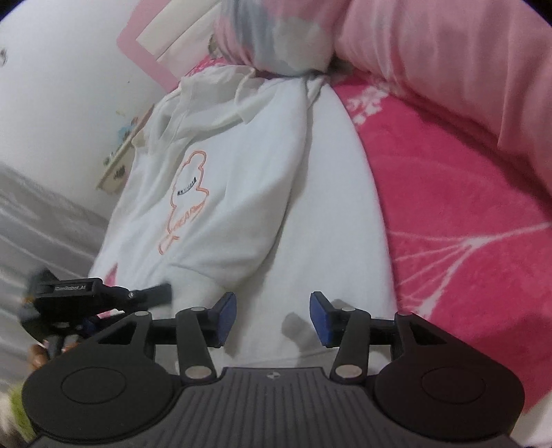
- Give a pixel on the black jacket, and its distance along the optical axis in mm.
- This image doesn't seem to have a black jacket in it.
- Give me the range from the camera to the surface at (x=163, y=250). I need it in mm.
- Its depth is about 379 millimetres.
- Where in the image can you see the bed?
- (x=459, y=220)
